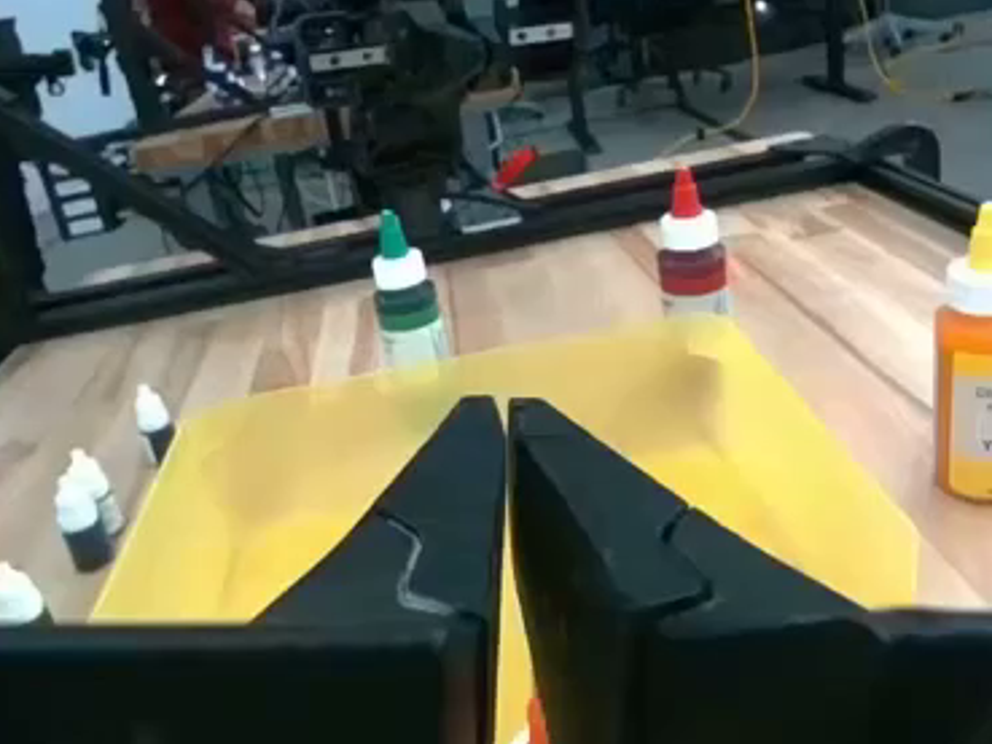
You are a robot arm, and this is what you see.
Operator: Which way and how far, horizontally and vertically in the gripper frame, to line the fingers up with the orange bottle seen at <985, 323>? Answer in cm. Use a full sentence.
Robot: The alignment correction needed for the orange bottle seen at <985, 323> in the gripper's frame is 19.4 centimeters right and 6.6 centimeters down.
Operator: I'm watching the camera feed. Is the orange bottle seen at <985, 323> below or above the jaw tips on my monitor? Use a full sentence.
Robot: In the shot, the orange bottle seen at <985, 323> is above the jaw tips.
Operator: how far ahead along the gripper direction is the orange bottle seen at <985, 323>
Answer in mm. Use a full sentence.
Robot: The fingertips would draw even with the orange bottle seen at <985, 323> after a forward move of 202 millimeters.
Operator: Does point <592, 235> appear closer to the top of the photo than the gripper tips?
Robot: Yes.
